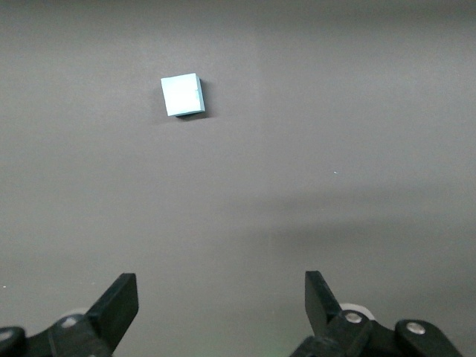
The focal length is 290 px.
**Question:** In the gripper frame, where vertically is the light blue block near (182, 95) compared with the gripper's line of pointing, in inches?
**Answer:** 7.0in up

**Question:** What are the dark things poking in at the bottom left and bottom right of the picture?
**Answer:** They are the black fingers of a robot gripper.

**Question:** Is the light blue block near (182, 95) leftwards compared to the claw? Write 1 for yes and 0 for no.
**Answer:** 1

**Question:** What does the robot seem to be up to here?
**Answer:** Reaching to pick up a block

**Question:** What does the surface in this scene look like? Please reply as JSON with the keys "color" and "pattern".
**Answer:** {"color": "gray", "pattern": "plain"}

